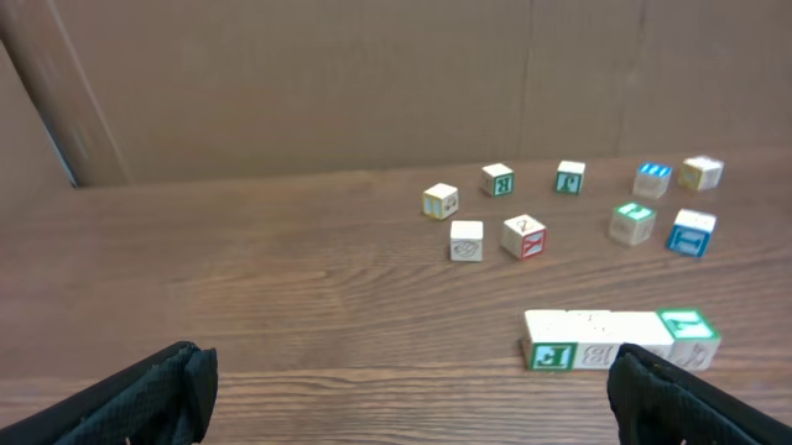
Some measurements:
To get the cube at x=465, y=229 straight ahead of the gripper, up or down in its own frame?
down
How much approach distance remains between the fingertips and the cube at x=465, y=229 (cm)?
28.2 centimetres
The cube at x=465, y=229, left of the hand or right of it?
right
